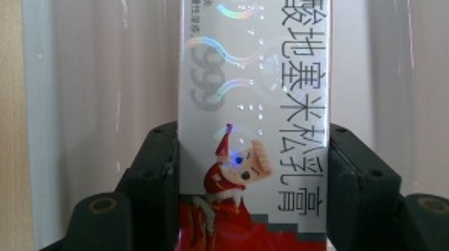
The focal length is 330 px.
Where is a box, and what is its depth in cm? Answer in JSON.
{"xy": [253, 78], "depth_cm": 9.0}
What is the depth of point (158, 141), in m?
0.09
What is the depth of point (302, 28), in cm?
8.9
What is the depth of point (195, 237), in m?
0.09
